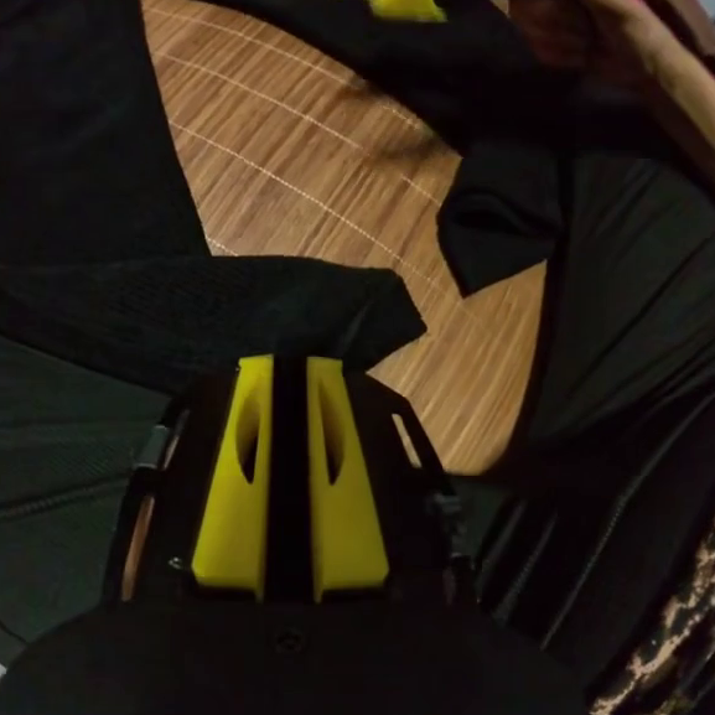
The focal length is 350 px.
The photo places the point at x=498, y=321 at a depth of 33.9 cm.
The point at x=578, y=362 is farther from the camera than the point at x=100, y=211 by 5.9 cm.
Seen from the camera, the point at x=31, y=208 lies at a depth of 21.5 cm.
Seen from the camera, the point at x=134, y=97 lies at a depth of 23.5 cm.
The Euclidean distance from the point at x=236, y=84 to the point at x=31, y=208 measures 23.3 cm.
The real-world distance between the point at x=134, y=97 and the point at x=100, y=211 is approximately 12.5 cm.
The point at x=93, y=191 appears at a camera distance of 23.3 cm.
